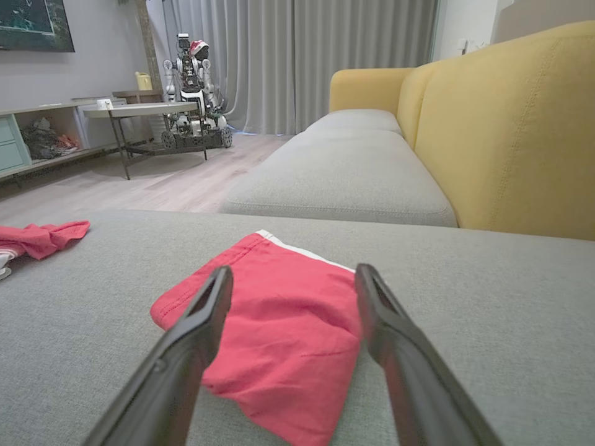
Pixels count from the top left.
Operator: Taking 12 centimetres as the threshold, is the folded red garment @ (288, 310) beyond it from the camera?
Robot: Yes
Operator: How far back from the lens is pixel (289, 98)?
Robot: Approximately 352.5 centimetres
Operator: depth check: pixel (386, 126) beyond pixel (178, 349)?
Robot: Yes
Operator: Is pixel (592, 186) less than 23 centimetres away from where the picture was taken?
Robot: No
